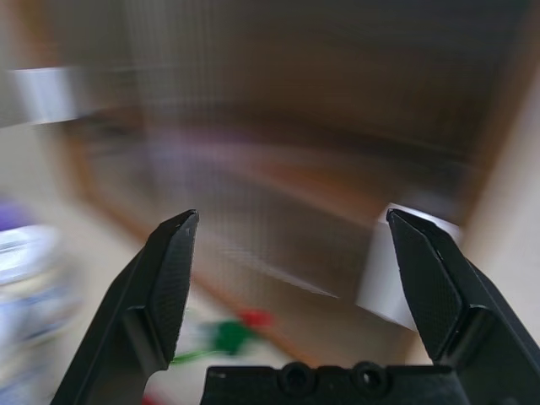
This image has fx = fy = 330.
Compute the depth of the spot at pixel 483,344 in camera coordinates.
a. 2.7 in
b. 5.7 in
a

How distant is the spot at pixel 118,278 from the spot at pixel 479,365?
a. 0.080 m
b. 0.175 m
a

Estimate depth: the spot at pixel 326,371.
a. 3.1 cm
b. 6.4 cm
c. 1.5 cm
b

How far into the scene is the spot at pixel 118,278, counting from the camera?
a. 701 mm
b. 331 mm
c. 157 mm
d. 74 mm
d

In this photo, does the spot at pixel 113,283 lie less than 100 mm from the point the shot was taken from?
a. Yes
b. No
a

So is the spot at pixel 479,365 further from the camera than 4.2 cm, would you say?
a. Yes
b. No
a

